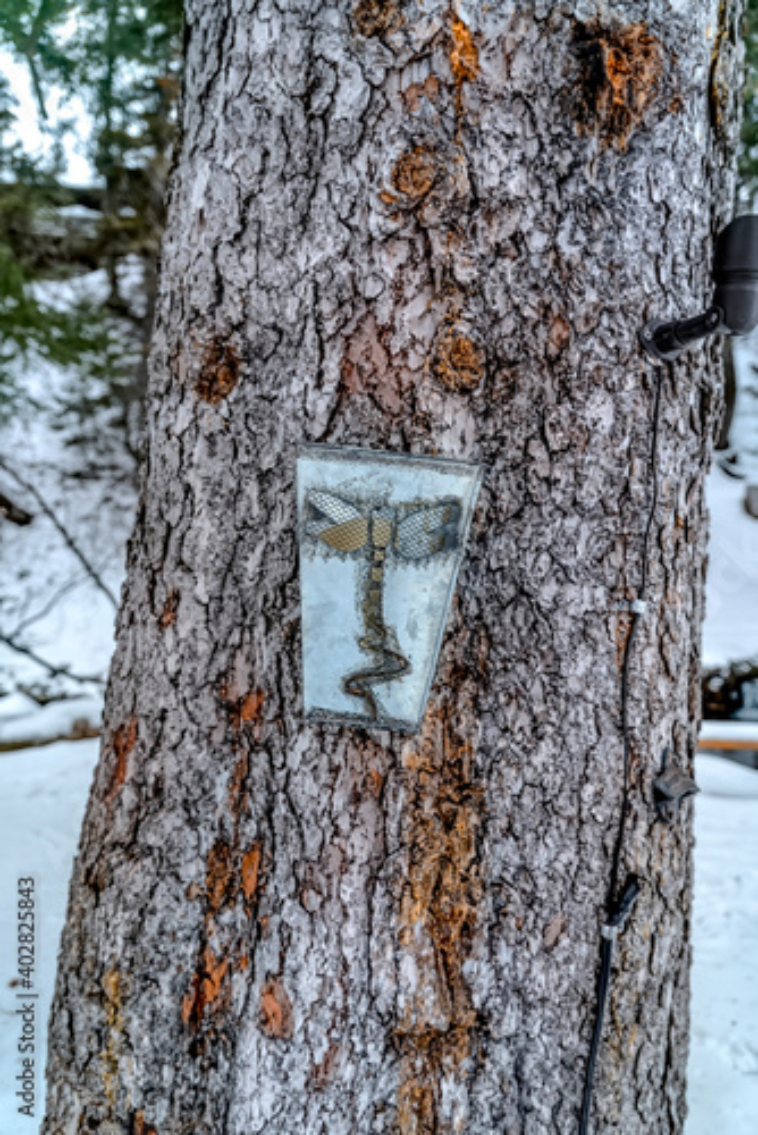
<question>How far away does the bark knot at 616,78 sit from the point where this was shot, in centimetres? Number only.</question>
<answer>97.8</answer>
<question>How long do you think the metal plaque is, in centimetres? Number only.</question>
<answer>23.0</answer>
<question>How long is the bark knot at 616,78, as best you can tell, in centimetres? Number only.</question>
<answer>10.1</answer>
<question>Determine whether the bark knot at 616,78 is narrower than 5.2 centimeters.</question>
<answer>no</answer>
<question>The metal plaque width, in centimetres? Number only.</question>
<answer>13.2</answer>
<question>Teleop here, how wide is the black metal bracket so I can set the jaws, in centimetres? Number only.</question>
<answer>2.5</answer>
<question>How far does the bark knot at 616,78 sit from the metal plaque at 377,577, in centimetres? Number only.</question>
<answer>47.1</answer>
